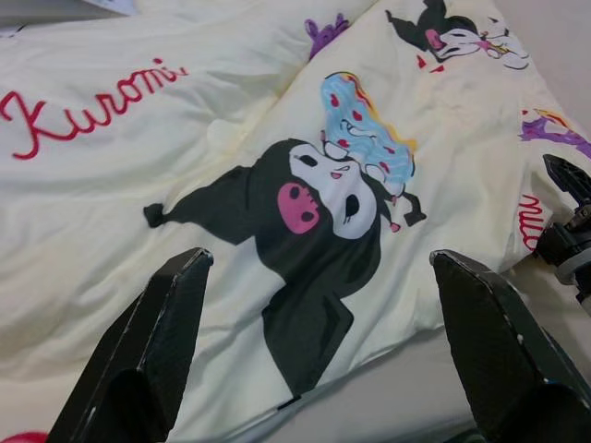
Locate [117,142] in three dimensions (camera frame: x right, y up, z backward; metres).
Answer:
(-0.144, 0.063, -0.297)

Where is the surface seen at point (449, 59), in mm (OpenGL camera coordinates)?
(226, 245, -564)

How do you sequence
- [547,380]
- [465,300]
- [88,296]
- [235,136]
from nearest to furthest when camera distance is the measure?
1. [547,380]
2. [465,300]
3. [88,296]
4. [235,136]

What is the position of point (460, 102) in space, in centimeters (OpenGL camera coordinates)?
(21.7, 16.0, -50.4)

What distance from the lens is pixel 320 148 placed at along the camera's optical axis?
0.36m

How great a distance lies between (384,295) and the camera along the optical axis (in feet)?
1.00

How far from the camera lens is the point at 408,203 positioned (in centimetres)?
36.6

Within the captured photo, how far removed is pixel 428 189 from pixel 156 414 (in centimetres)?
35.8

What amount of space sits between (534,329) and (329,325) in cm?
21.1

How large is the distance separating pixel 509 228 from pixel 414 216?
111 mm

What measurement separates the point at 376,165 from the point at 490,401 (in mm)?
316

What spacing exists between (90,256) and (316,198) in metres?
0.18

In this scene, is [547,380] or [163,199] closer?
[547,380]

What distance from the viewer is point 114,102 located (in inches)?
12.56

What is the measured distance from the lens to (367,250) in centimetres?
32.2

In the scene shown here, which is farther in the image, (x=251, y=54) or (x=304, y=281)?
(x=251, y=54)

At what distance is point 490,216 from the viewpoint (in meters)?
0.39

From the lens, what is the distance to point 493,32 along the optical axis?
619 millimetres

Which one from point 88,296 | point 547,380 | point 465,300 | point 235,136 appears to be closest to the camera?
point 547,380

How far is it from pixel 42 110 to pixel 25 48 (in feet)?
0.25

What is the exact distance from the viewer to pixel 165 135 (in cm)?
31.7

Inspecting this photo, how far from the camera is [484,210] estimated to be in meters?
0.39
